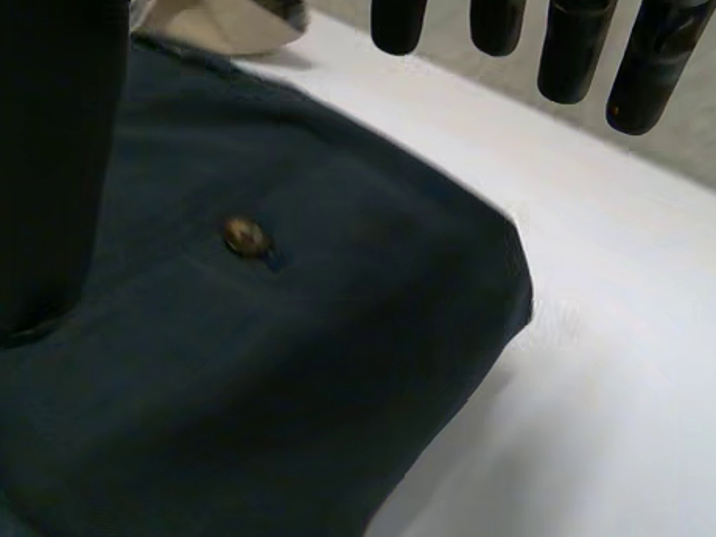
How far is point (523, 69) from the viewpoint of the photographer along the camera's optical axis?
67.3cm

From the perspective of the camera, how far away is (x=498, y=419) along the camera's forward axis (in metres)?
0.277

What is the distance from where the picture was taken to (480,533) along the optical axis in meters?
0.228

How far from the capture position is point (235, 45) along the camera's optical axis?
563 millimetres

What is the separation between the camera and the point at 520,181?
1.641 feet

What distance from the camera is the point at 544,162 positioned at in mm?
547

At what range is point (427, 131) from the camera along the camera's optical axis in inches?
21.38

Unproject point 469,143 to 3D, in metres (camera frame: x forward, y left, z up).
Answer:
(0.541, -0.099, 0.110)

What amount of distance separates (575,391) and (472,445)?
0.240ft

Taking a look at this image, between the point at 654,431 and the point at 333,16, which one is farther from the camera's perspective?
the point at 333,16

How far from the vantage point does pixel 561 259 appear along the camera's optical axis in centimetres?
40.8

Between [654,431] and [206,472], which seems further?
[654,431]

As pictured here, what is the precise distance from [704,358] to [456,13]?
50.3 cm

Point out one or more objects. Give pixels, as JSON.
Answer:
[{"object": "small round button", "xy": [248, 232]}]

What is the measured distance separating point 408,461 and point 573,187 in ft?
1.143

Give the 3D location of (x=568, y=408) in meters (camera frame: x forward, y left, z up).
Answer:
(0.292, -0.101, -0.067)

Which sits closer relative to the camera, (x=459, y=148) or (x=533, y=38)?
(x=459, y=148)

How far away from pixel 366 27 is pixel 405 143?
1.140 feet
